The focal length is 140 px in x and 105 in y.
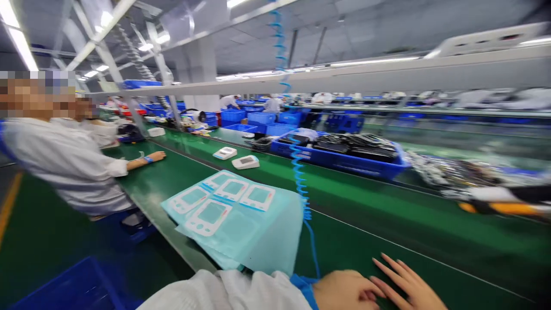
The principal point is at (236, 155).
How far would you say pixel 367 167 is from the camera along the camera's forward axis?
24.74 inches

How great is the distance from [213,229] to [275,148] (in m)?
0.668

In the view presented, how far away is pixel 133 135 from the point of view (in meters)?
1.142

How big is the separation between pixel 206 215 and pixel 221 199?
74 millimetres

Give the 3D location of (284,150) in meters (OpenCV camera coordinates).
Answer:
(0.292, -0.040, 0.839)

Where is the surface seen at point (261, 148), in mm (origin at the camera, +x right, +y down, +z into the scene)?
(161, -59, 914)

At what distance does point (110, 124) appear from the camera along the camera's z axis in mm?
858

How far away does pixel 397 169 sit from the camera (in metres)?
0.597

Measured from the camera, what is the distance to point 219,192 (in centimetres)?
47.5

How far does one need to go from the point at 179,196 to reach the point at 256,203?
0.876ft

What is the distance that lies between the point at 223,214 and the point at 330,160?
0.617 meters

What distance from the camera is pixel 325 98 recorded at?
395.2 centimetres

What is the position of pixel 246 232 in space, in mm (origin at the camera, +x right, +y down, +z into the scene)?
(22, 250, 340)

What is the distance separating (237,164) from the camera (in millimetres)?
722

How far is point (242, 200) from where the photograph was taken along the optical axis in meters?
0.437

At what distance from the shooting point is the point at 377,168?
2.014 feet
